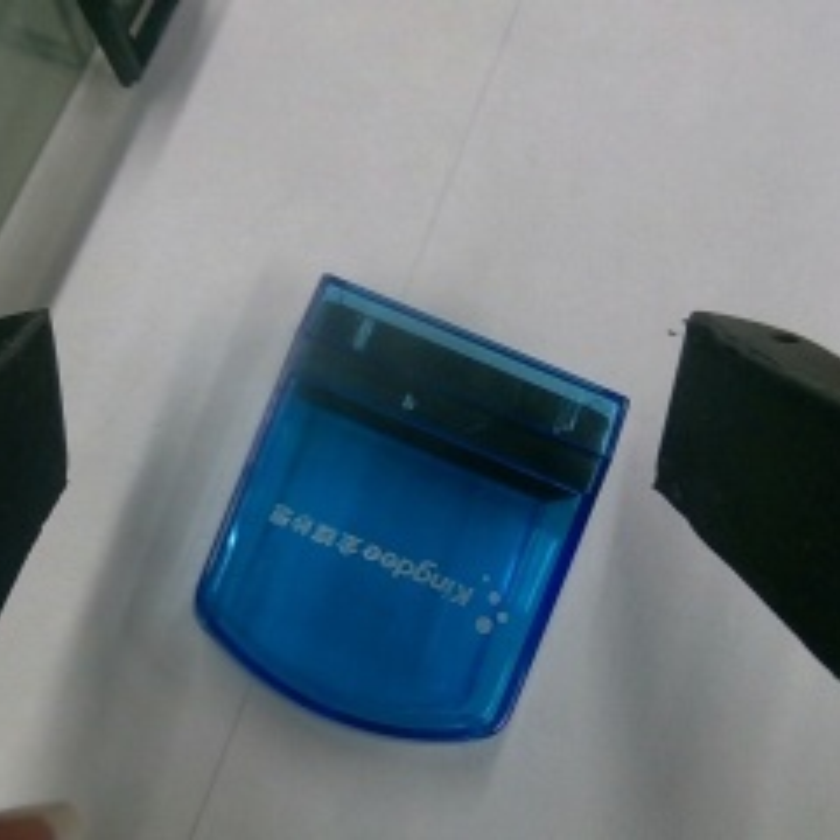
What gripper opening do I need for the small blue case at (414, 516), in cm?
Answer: ~5cm
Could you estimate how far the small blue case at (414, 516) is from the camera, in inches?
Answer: ~4in
